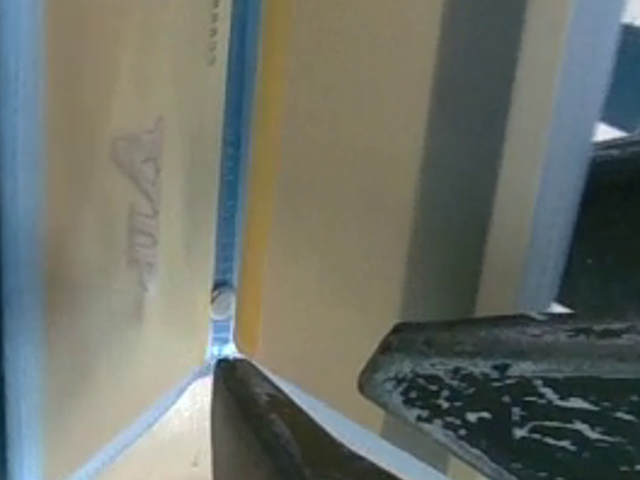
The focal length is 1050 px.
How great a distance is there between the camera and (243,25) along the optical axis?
0.557 feet

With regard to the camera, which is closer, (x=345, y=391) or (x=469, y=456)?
(x=469, y=456)

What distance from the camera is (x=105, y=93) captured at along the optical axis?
0.140m

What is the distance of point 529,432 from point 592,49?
4.8 cm

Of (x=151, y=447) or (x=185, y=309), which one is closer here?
(x=185, y=309)

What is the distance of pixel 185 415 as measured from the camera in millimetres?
211

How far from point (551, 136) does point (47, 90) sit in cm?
6.4

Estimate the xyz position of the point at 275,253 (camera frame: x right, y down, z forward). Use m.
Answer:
(-0.008, 0.002, 0.181)

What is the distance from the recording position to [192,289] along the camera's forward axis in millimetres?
180

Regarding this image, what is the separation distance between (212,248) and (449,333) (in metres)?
0.055

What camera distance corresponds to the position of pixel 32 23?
121 millimetres

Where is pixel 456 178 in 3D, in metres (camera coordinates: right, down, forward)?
(0.018, -0.009, 0.154)

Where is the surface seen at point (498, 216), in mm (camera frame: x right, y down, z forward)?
(23, -3, 153)

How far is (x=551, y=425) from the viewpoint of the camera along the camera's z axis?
13.9cm

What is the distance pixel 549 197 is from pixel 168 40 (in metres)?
0.056

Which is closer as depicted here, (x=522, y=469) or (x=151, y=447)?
(x=522, y=469)

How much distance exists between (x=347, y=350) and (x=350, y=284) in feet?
0.038

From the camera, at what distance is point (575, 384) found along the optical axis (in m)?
0.134

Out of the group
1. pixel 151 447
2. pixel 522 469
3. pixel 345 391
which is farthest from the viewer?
pixel 151 447

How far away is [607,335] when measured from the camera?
0.133 metres

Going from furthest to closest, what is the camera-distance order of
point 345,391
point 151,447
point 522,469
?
point 151,447
point 345,391
point 522,469

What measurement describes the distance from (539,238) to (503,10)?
0.100 ft

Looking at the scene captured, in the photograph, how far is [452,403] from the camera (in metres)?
0.144
